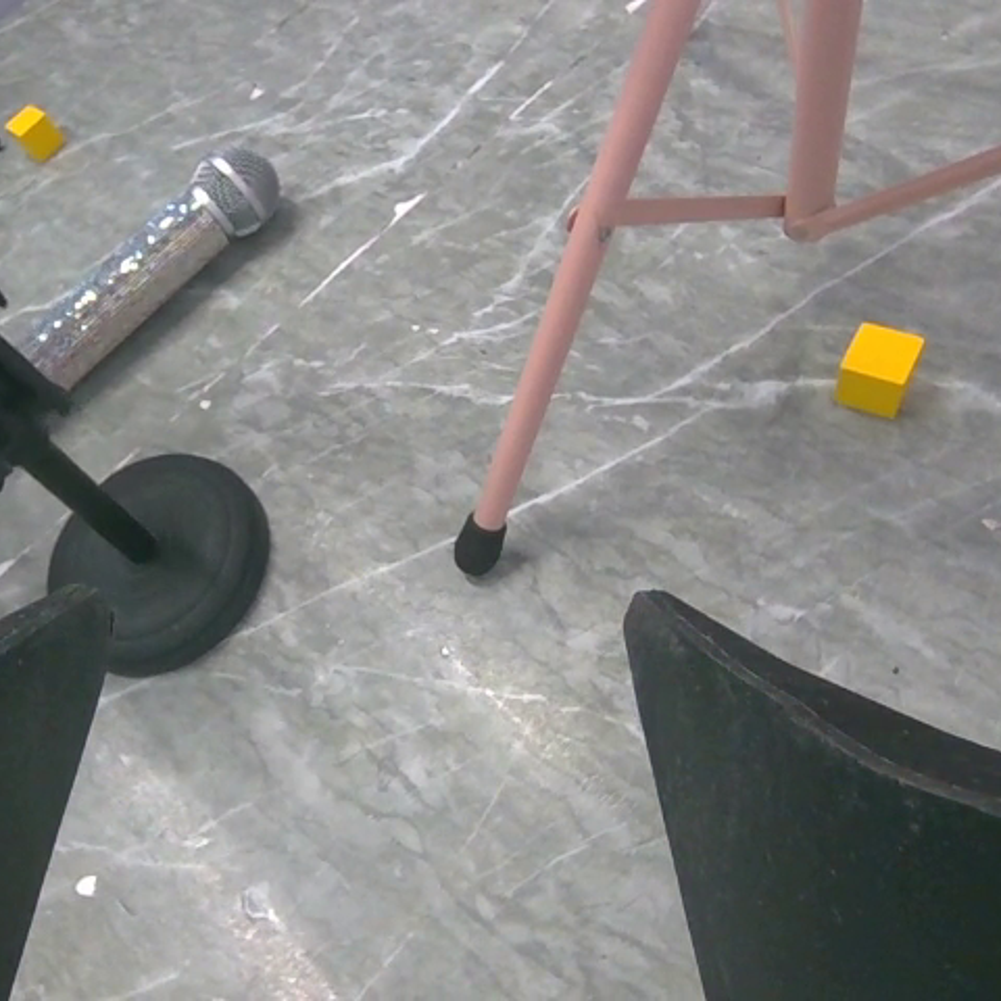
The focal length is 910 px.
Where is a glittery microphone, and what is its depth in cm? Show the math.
Position in the image: (222, 209)
Edges: (129, 241), (177, 290)
Size in the image = sqrt((177 - 129)^2 + (290 - 241)^2) = 69 px
Actual size ≈ 3.8 cm
Depth = focal length * actual size / size in the image = 910 * 3.8 / 69 = 50.1 cm
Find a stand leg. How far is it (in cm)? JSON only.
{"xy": [584, 255], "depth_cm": 30.4}
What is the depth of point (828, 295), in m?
0.41
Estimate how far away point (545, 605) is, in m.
0.38
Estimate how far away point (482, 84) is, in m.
0.56
